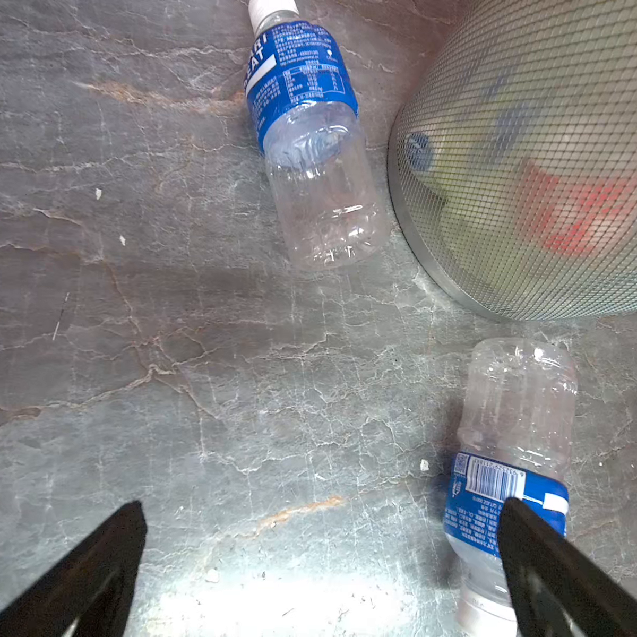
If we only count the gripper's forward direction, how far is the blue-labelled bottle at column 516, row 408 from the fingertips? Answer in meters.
0.102 m.
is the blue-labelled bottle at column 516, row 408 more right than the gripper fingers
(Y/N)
Y.
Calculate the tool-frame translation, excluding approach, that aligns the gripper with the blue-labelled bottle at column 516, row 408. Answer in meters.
Right 0.115 m, down 0.052 m.
